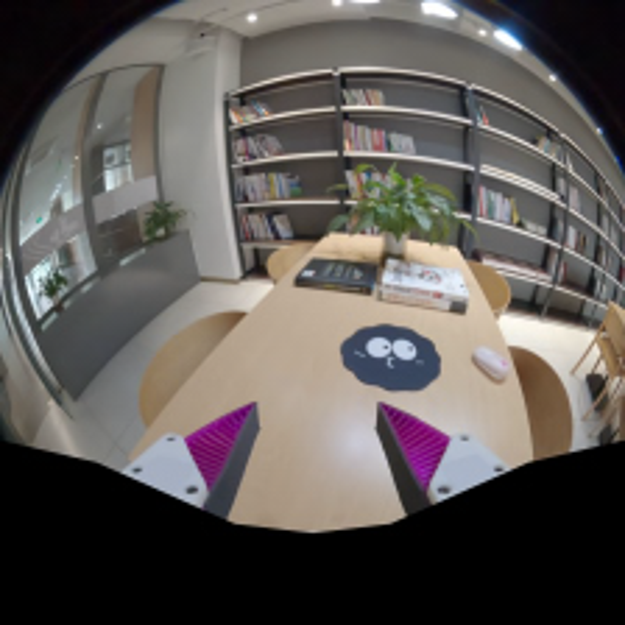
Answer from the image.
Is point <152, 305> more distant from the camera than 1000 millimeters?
Yes
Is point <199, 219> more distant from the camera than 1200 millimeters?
Yes
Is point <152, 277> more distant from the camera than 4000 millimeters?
No
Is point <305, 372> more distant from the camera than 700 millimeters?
No
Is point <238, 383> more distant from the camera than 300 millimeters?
Yes
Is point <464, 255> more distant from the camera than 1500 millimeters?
Yes
